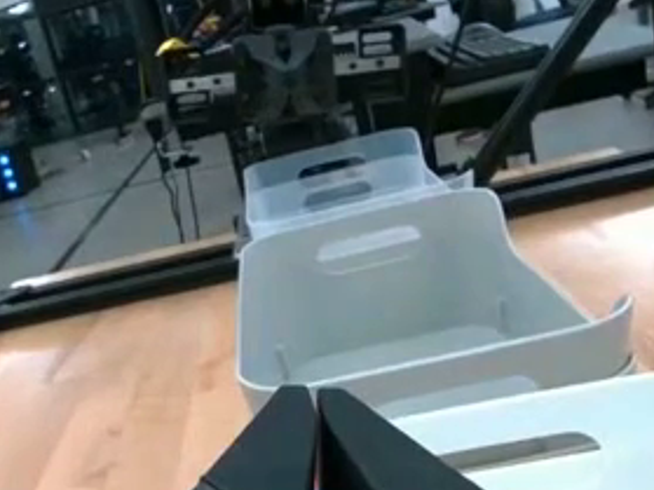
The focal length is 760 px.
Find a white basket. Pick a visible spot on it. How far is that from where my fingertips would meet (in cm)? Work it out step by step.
Where the fingertips would meet: at (311, 430), depth ≈ 11.0 cm
White basket: at (310, 186), depth ≈ 60.9 cm
Ahead = object depth - fingertip depth = 60.9 - 11.0 = 49.9 cm
Right of the fingertips ≈ 4.6 cm
Down from the fingertips ≈ -10.8 cm
Straight-line distance = √(ahead² + right² + down²) = √(49.9² + 4.6² + (-10.8)²) = 51.3 cm
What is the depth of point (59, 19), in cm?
461.5
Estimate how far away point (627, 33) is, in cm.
103.0
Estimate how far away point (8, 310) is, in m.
0.796
